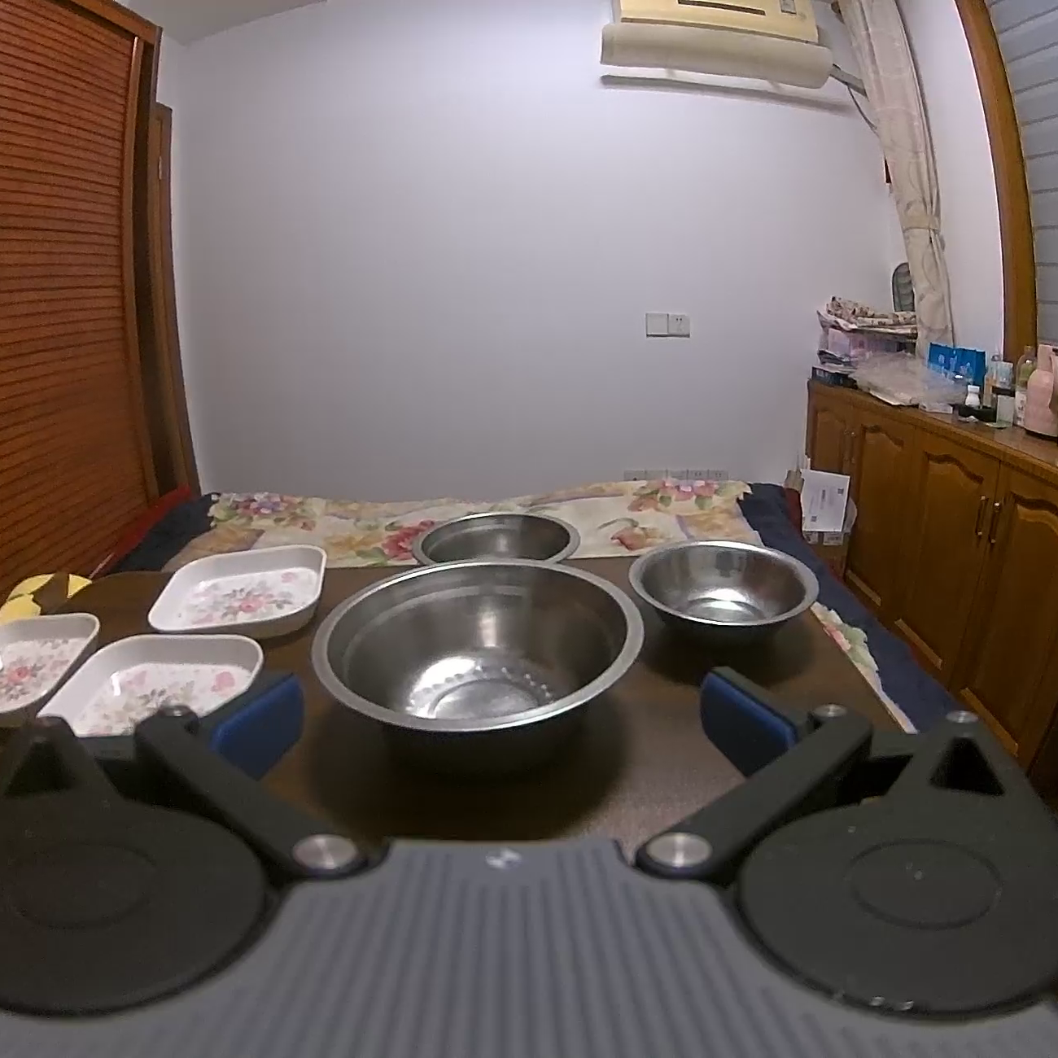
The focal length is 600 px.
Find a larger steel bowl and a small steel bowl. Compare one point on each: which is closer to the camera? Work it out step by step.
Larger steel bowl: pixel (478, 662), depth ≈ 36.2 cm
Small steel bowl: pixel (541, 538), depth ≈ 48.4 cm
Depths: 36.2 < 48.4
Answer: larger steel bowl
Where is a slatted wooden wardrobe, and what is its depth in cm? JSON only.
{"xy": [21, 409], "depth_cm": 83.6}
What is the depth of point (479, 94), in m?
1.793
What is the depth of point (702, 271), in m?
1.997
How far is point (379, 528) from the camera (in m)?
1.418
